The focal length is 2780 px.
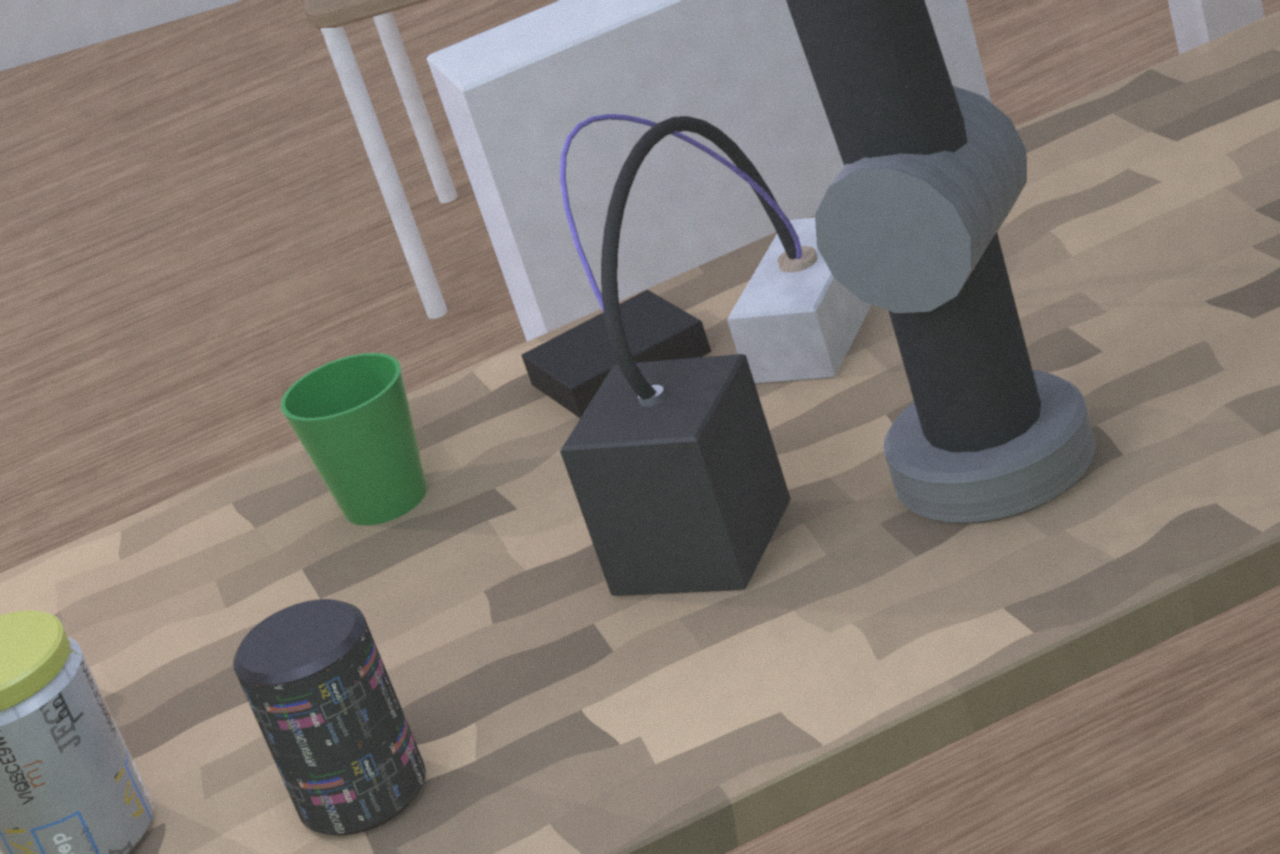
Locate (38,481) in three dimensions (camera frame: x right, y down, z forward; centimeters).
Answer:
(-79.4, 7.2, 367.3)

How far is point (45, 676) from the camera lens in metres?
1.49

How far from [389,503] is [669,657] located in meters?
0.30

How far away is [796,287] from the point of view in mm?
1788

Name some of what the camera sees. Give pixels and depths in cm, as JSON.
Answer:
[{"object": "cup", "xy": [360, 435], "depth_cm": 174.9}, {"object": "box", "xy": [591, 355], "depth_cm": 185.1}]

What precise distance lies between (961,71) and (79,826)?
5.934 feet

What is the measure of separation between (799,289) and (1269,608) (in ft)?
3.38

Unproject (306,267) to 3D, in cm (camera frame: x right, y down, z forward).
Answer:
(-48.3, -23.1, 402.8)

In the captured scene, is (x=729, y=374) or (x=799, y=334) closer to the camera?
(x=729, y=374)

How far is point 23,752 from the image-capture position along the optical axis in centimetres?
148.9

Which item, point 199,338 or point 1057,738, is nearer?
point 1057,738

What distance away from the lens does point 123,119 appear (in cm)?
481.7

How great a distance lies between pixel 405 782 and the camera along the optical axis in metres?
1.50

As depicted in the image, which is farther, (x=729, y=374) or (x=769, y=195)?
(x=769, y=195)

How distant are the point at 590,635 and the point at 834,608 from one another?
147 mm

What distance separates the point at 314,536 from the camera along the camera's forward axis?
1802 mm

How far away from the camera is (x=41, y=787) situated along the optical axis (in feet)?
4.92

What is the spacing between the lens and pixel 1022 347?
1.58 metres
